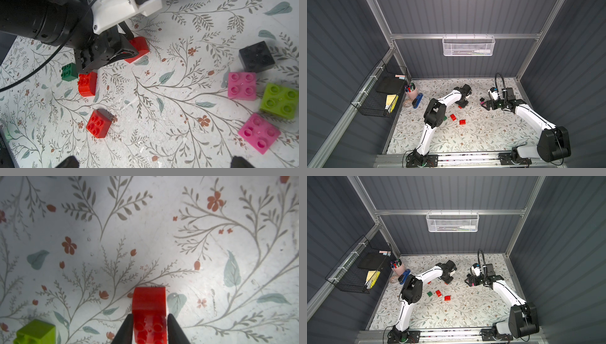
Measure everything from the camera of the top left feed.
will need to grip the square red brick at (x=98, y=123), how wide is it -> I'd say 4.2 cm.
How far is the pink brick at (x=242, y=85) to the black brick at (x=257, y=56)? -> My estimate is 4.1 cm.
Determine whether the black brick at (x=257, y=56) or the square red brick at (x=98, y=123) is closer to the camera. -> The black brick is the nearer one.
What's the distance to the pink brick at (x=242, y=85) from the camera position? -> Around 20.1 cm.
